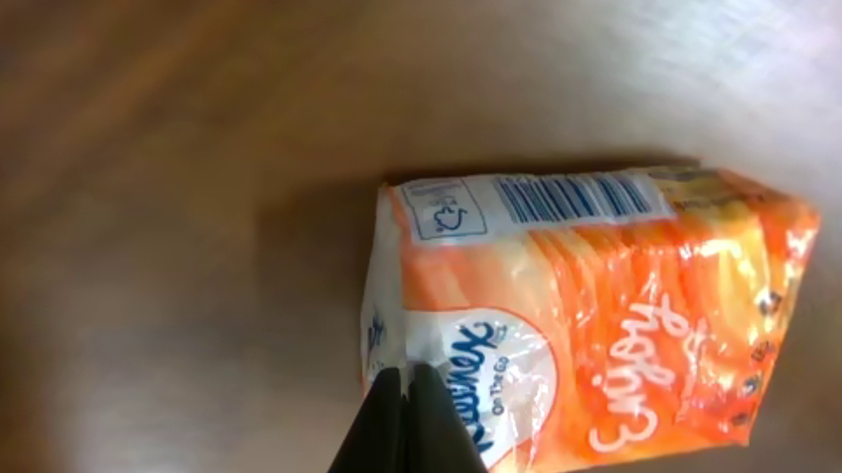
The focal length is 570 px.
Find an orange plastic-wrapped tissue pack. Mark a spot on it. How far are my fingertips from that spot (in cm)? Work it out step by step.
Where the fingertips would meet: at (407, 397), depth ~ 9.5 cm
Orange plastic-wrapped tissue pack: at (641, 317), depth ~ 9.5 cm
Forward = object depth - fingertip depth = 9.5 - 9.5 = 0.0 cm
Right of the fingertips ~ 3.9 cm
Down from the fingertips ~ -1.3 cm
Straight-line distance = sqrt(forward**2 + right**2 + down**2) = sqrt(0.0**2 + 3.9**2 + (-1.3)**2) = 4.1 cm
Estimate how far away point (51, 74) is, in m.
0.08
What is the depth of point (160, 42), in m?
0.09
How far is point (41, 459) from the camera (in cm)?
10.8
